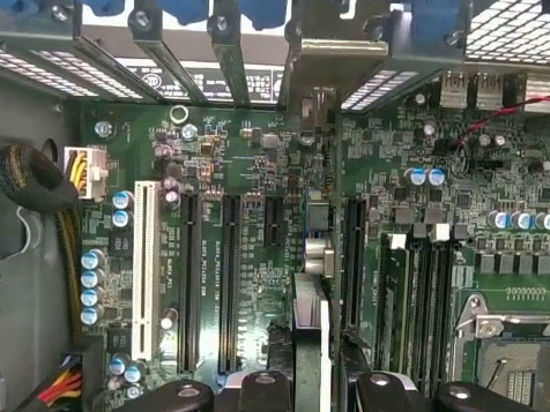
From the processor socket at x=519, y=353 to the silver end bracket at x=317, y=59 it is 20.3 centimetres.
Of the white strip at x=141, y=268 and the gpu at x=311, y=319, the one in front from the camera's view is the gpu.
Comparing how far the processor socket at x=519, y=353 and the silver end bracket at x=317, y=59 are from the camera, the farther is the processor socket.
Measured from the camera, pixel x=298, y=170 sits behind pixel x=354, y=377 by 11.5 centimetres.
From the look of it, pixel x=454, y=401 is 9.6 centimetres from the camera.
The depth of pixel x=141, y=226 is 21.7 centimetres.
